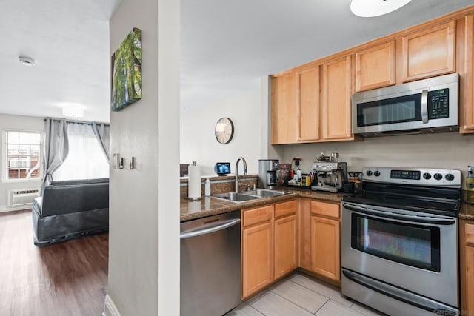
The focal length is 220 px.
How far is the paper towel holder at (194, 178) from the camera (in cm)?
201.5
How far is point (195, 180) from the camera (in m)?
2.01
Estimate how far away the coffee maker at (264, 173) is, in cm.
277.1
